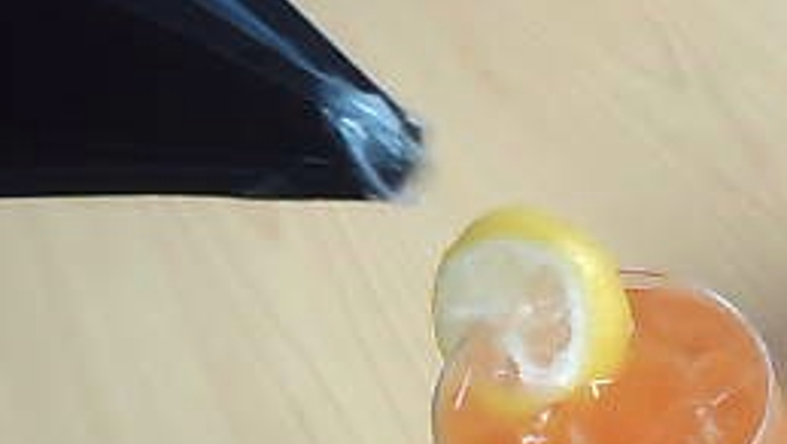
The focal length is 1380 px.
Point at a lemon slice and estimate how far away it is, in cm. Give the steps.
Pixel: (527, 281)
Opposite edges: (495, 353), (591, 239)
Size in pixels = √((591 - 495)² + (353 - 239)²) = 149 px
True size ≈ 2.9 cm
Distance from the camera = focal length × true size / size in pixels = 1380 × 2.9 / 149 = 26.9 cm
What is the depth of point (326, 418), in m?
0.539
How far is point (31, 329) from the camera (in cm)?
60.4
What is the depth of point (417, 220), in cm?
60.7
